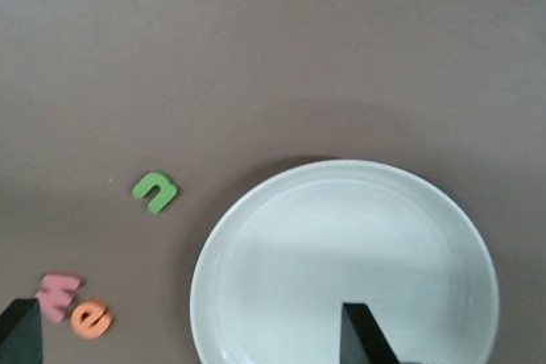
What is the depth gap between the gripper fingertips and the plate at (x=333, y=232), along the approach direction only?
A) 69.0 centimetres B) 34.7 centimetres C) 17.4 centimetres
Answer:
C)
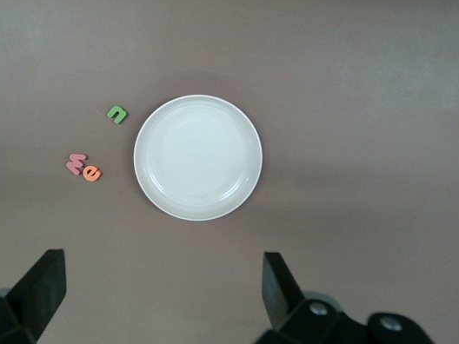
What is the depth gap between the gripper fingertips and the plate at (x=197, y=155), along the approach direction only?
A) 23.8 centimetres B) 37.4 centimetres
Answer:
B)
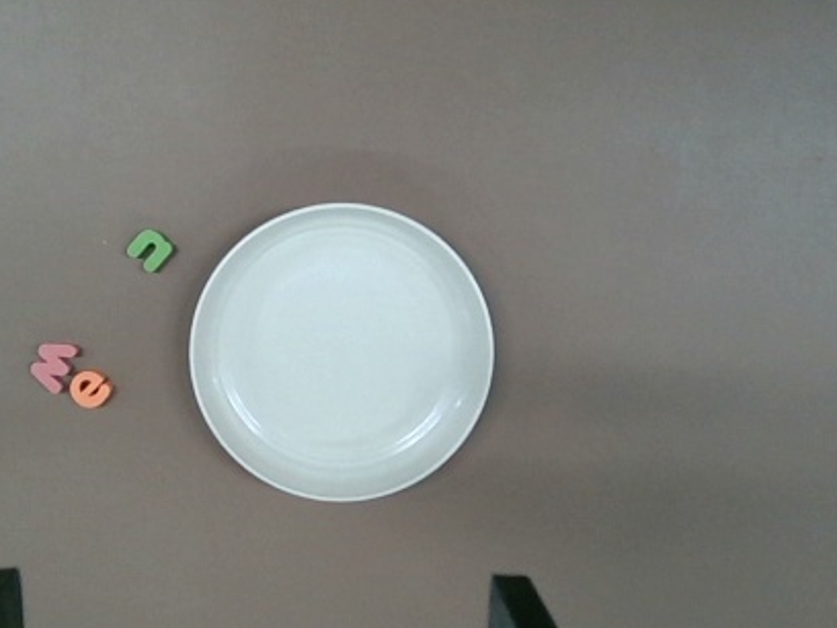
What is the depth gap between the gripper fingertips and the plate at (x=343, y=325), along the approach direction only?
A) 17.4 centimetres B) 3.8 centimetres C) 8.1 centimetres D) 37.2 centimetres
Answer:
D)
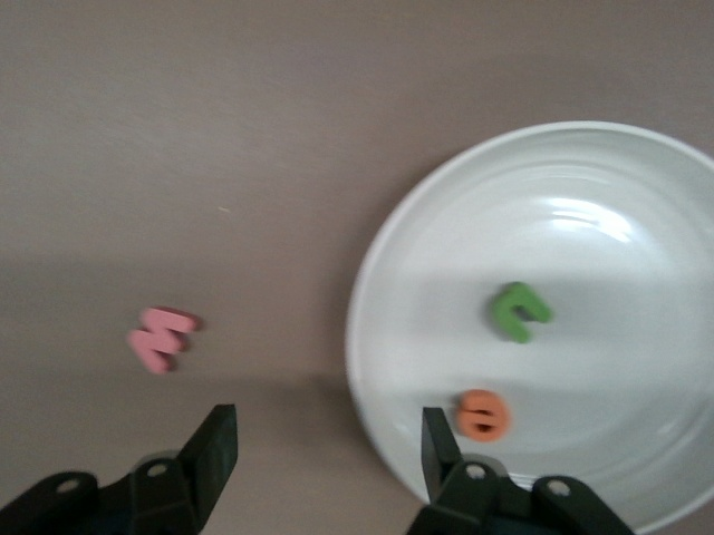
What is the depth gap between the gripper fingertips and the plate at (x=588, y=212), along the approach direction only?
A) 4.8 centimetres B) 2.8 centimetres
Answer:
A)
